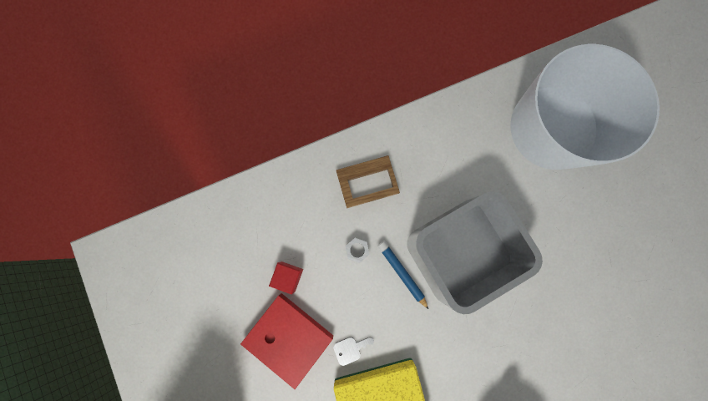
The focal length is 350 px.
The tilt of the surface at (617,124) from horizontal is 82°.
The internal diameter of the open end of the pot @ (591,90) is 12 centimeters.
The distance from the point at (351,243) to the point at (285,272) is 8 centimeters.
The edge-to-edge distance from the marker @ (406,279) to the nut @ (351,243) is 1 centimeter.
